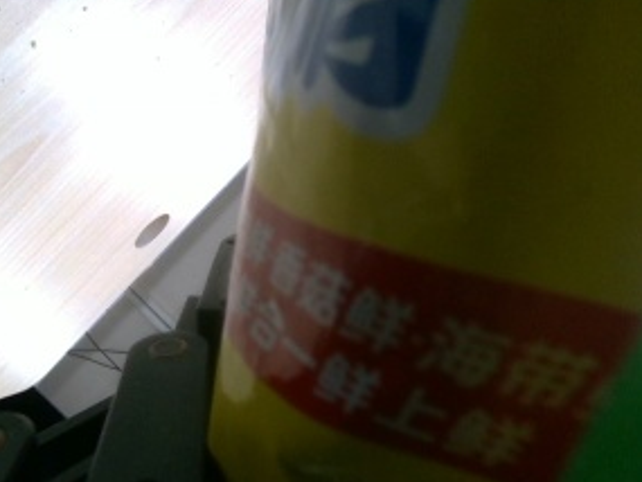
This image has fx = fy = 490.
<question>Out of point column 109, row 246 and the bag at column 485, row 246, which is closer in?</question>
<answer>bag at column 485, row 246</answer>
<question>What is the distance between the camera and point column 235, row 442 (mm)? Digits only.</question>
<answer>64</answer>
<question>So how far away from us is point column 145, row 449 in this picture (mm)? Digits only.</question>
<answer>62</answer>
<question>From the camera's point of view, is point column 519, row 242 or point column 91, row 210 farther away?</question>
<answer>point column 91, row 210</answer>
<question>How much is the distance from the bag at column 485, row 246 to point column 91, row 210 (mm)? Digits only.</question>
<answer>391</answer>
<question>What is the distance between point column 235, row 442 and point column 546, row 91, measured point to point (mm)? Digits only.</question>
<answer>54</answer>
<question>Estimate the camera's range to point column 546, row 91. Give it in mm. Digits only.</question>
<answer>46</answer>
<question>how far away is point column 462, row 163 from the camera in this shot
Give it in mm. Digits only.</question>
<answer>49</answer>
